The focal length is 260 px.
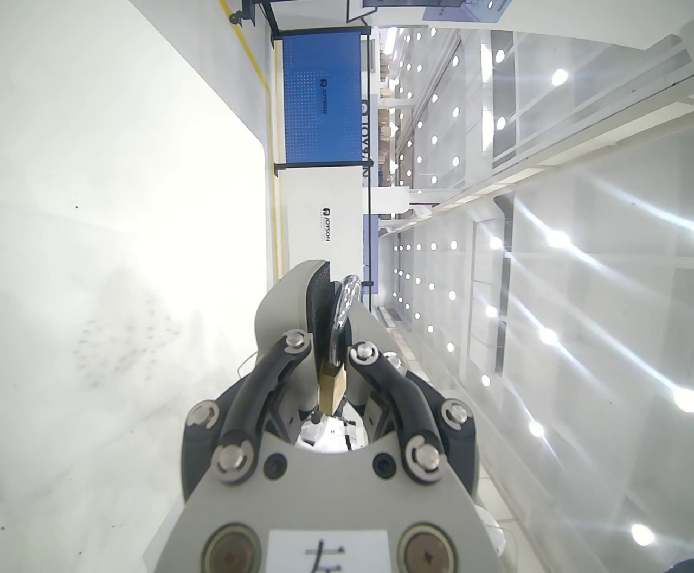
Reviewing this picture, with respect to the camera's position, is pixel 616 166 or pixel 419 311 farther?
pixel 419 311

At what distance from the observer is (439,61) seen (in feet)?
16.71

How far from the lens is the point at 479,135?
4.46 m

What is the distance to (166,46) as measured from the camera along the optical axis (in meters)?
0.29

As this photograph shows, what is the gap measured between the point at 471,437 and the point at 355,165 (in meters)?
3.27

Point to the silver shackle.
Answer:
[345, 307]

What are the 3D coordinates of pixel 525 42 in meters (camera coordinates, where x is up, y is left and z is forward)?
(3.548, -2.728, 3.397)

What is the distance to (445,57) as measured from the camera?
193.82 inches

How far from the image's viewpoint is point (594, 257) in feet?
9.35

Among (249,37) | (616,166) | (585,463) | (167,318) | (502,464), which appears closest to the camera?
(167,318)

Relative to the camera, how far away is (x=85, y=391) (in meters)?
0.21

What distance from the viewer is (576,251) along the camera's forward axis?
3060 millimetres

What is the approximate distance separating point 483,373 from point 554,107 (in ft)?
14.00

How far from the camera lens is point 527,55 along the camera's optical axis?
3393mm

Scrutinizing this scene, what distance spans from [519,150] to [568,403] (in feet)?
11.93

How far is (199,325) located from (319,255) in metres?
2.86

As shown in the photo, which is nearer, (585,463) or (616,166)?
(616,166)

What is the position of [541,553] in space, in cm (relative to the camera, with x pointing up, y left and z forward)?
(-392.3, -299.9, 334.1)
